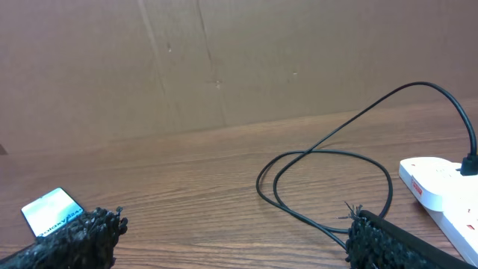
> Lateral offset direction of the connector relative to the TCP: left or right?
right
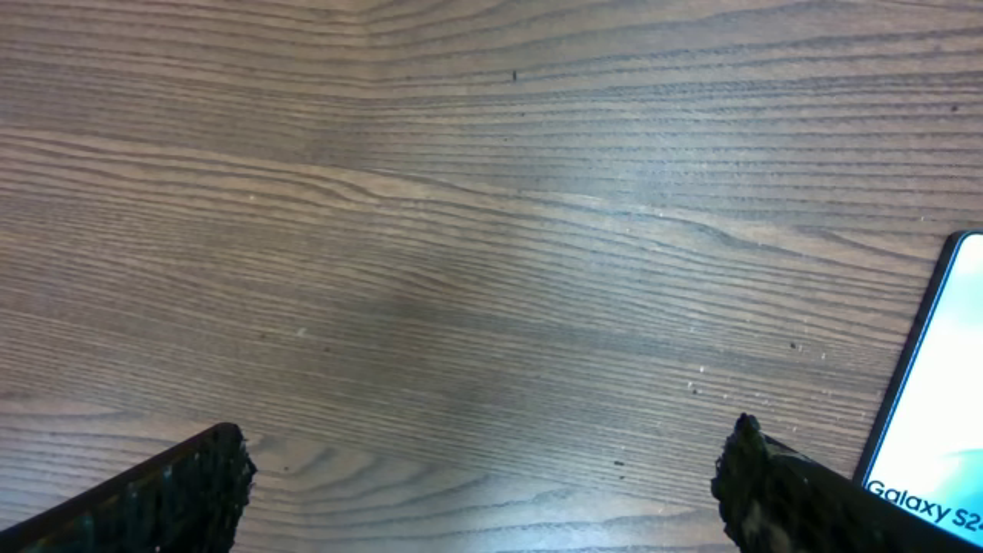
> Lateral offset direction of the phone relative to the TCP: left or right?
right
